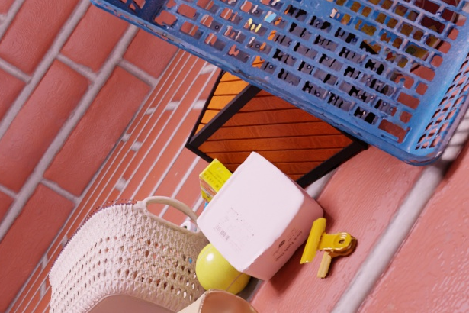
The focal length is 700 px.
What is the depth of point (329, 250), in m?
0.64
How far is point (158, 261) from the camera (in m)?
1.06
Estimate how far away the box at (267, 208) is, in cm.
76.5
